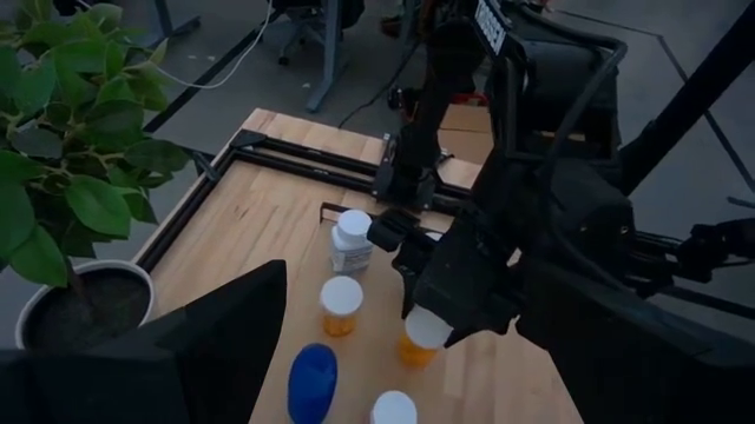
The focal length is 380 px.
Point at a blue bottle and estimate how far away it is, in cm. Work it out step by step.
Position in the image: (313, 377)
Endpoints: (288, 383), (335, 383)
Span in pixels = 335 - 288 = 47 px
Actual span ≈ 4.0 cm
Depth = focal length × actual span / span in pixels = 380 × 4.0 / 47 = 32.3 cm
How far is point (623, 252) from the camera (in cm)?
22.1
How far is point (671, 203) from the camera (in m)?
2.272
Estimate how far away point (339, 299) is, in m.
0.399
